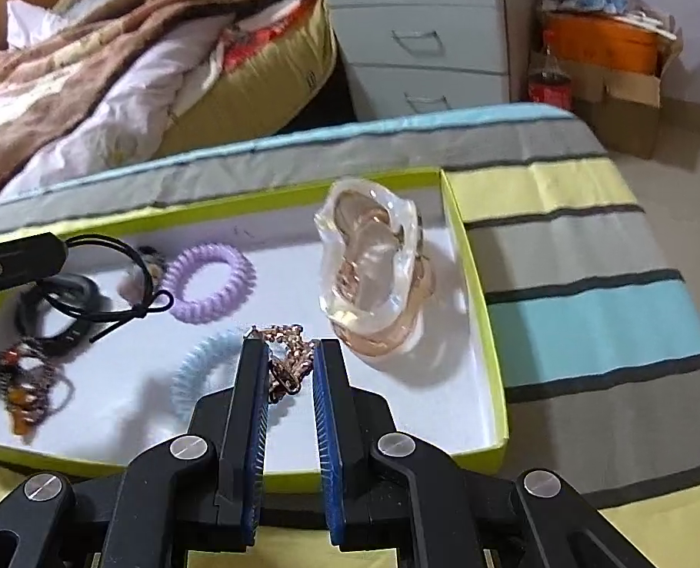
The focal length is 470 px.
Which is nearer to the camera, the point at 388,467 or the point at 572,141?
the point at 388,467

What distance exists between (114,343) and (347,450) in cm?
20.2

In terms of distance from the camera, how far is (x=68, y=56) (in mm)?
965

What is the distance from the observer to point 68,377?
0.223 metres

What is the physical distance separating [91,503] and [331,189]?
0.619 ft

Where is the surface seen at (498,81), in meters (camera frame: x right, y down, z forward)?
(0.309, -0.396, 0.859)

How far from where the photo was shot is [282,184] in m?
0.312

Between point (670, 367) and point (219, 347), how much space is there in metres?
0.210

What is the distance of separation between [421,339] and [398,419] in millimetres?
40

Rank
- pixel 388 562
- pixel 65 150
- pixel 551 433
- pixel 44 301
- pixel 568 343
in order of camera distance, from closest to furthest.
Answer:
pixel 388 562
pixel 551 433
pixel 568 343
pixel 44 301
pixel 65 150

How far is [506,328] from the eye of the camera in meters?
0.207

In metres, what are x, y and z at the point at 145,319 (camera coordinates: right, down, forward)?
(-0.112, 0.021, 0.244)

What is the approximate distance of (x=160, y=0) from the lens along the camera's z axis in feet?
2.790

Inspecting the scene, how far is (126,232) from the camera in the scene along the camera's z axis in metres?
0.266

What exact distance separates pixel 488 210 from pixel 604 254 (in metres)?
0.072

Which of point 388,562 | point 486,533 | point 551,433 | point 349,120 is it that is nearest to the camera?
point 486,533

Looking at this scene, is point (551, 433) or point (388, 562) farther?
point (551, 433)

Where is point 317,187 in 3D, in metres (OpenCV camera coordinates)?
(-0.017, -0.051, 0.248)

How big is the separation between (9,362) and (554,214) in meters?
0.320

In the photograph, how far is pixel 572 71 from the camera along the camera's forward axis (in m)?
0.913

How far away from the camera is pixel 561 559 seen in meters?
0.054

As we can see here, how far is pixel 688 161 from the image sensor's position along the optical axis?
0.970 m

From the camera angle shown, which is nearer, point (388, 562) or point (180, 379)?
point (388, 562)
